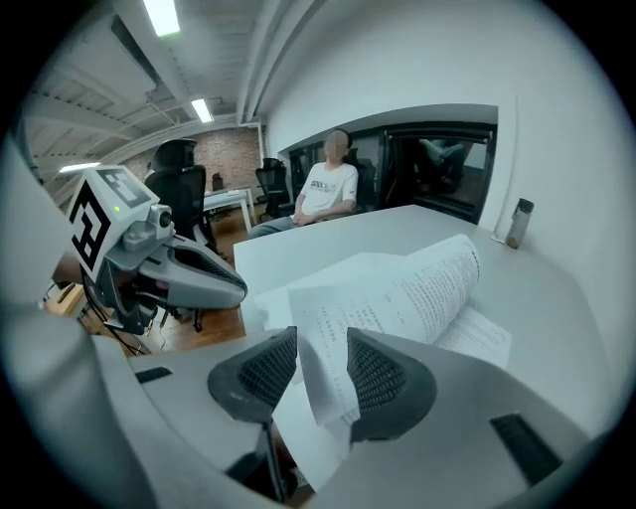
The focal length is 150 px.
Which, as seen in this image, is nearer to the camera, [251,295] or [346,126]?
[251,295]

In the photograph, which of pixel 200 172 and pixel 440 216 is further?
pixel 200 172

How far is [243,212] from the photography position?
1.50 m

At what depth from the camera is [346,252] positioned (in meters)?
0.36

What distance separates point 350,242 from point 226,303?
0.34 meters

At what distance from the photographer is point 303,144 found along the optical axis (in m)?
2.03

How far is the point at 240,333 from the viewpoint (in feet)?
3.06

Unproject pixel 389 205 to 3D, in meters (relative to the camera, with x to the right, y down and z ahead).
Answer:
(0.719, -0.516, 1.449)

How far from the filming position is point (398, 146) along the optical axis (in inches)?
43.83

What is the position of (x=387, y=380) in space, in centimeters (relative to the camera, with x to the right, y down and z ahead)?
(3.3, 6.3, 5.8)

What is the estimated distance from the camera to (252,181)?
3.60 metres

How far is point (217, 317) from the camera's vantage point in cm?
103.1

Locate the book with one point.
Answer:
[428, 288]

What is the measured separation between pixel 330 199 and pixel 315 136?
3.744 feet

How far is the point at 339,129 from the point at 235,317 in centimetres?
163.8

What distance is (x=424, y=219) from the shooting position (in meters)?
0.58

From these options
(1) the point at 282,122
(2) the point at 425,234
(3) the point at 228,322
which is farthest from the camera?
(1) the point at 282,122

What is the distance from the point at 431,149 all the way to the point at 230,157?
13.730 feet
